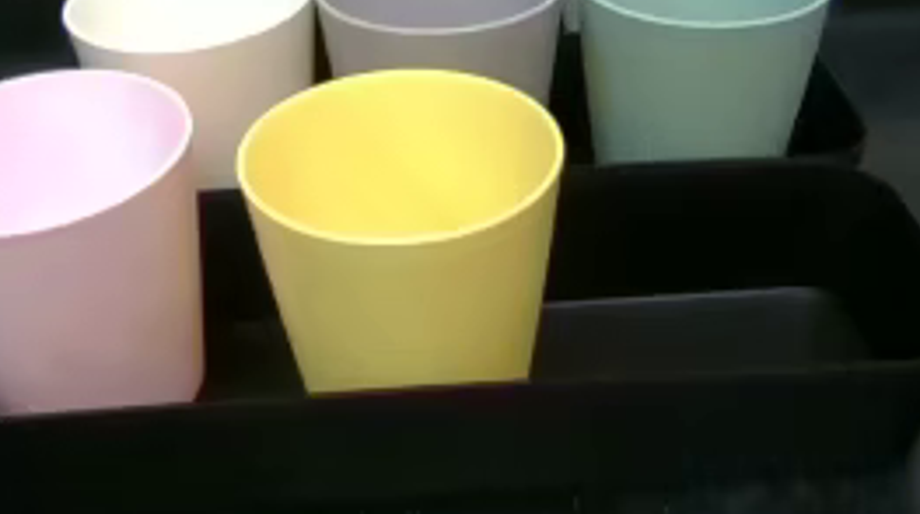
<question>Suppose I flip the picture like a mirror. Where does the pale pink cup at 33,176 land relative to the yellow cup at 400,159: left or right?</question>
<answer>Right.</answer>
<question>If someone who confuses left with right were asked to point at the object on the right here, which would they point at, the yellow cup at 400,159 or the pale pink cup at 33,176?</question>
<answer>The pale pink cup.</answer>
